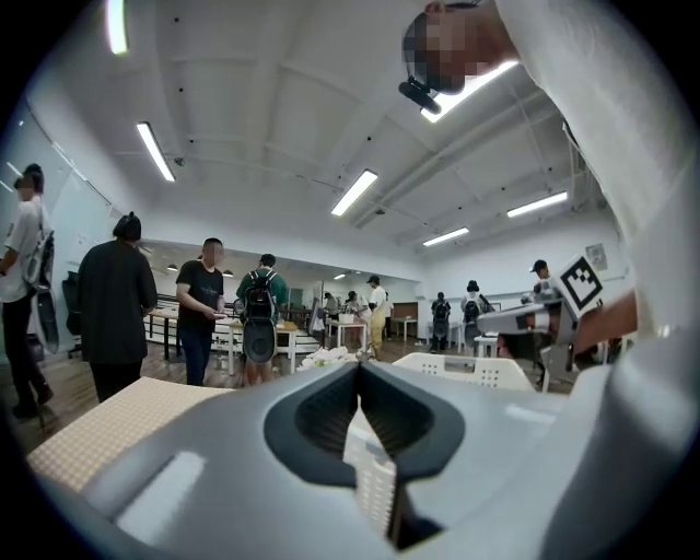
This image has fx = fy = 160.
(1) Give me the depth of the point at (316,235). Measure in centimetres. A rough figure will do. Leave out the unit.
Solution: 380
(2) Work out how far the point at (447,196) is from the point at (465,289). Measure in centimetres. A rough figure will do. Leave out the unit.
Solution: 262
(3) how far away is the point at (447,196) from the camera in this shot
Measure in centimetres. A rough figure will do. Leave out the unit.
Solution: 293
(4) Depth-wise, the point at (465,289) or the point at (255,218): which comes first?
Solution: point at (255,218)
